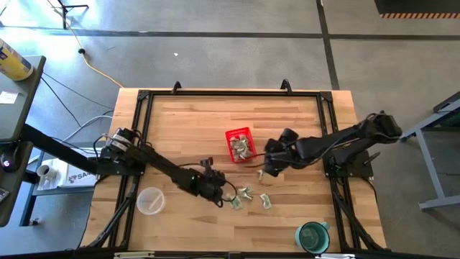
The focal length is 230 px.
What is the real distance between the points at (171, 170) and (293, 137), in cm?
46.1
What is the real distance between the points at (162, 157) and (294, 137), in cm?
48.3
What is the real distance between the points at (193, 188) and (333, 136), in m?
0.508
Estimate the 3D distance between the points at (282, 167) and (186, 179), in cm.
32.3
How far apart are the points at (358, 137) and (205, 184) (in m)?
0.518
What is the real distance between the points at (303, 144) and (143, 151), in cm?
48.4
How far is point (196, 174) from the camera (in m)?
0.803
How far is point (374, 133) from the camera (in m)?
0.644
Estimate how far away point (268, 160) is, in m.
0.759
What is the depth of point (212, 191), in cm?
79.2
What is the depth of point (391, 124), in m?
0.676
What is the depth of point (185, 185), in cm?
77.0
